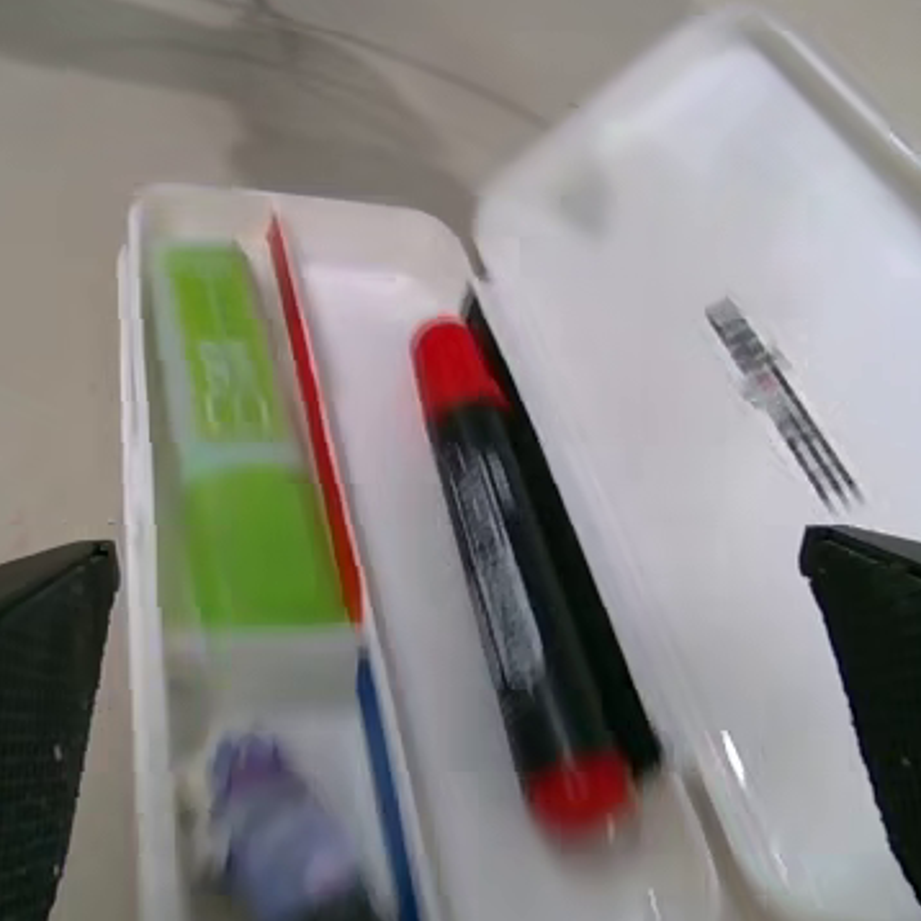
Prompt: Going to the red marker located at 577,778 after the green marker located at 250,508, would the gripper head left or right?
Response: right

Prompt: Split the photo with one vertical cut so the green marker located at 250,508 and the red marker located at 577,778 land in different parts: is the green marker located at 250,508 in the right or left part?
Response: left

